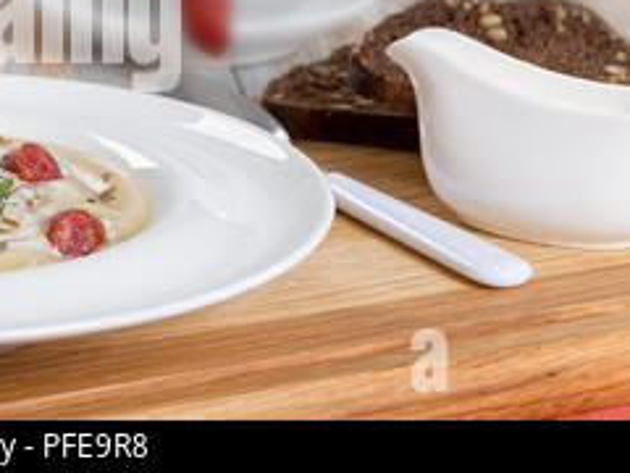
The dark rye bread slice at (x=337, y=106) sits 40 in from the camera.
